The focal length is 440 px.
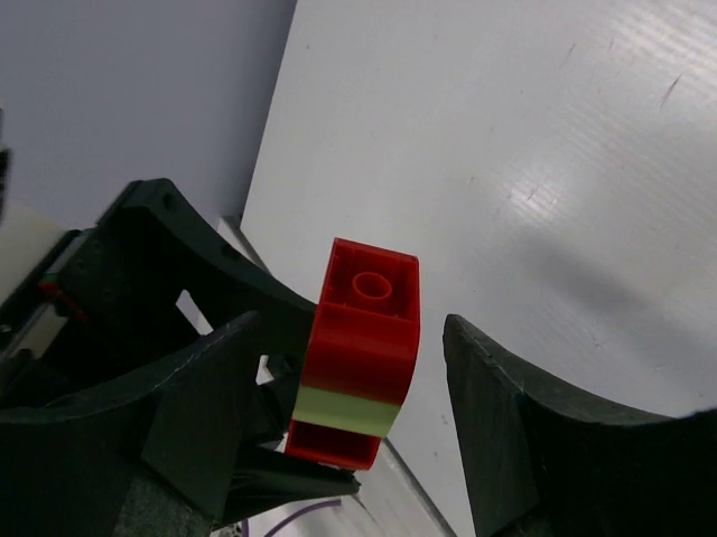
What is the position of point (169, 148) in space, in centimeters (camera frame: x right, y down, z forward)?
(-24.2, -14.5, 53.6)

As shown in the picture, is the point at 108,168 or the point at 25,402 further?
the point at 108,168

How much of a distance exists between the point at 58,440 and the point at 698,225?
28.0 cm

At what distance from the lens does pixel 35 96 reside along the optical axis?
42.3 cm

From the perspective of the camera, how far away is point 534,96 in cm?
28.5

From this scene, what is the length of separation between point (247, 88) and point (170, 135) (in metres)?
0.108

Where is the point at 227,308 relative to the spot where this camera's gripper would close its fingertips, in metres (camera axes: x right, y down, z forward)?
(-0.056, 0.000, 0.044)

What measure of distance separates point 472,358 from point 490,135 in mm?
247

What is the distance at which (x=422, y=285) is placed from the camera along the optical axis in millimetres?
385

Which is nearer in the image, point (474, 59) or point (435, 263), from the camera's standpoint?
point (474, 59)

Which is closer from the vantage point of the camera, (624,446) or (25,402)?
(624,446)

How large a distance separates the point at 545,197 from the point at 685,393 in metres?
0.140

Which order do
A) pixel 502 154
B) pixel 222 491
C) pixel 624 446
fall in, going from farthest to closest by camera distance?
pixel 502 154 → pixel 222 491 → pixel 624 446

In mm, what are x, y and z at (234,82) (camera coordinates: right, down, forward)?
(-159, -221, 525)

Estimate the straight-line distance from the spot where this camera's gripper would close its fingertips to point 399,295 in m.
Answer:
0.019

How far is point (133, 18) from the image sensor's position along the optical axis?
0.424m

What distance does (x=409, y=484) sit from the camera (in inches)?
17.16

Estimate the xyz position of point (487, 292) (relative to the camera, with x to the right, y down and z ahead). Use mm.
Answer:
(92, 20, 336)

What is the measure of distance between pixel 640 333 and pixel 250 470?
233 mm

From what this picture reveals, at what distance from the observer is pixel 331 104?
0.442m

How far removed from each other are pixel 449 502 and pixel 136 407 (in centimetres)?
39.8

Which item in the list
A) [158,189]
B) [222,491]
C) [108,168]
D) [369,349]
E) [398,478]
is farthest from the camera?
[108,168]

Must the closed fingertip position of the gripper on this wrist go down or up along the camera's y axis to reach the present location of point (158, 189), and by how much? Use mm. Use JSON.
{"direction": "up", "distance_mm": 49}

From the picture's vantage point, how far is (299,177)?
0.504 m

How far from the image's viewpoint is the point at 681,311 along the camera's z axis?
24.2 centimetres

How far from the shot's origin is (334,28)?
42.2 cm

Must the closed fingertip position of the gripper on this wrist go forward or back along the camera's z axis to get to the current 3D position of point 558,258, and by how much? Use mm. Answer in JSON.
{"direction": "forward", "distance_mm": 141}
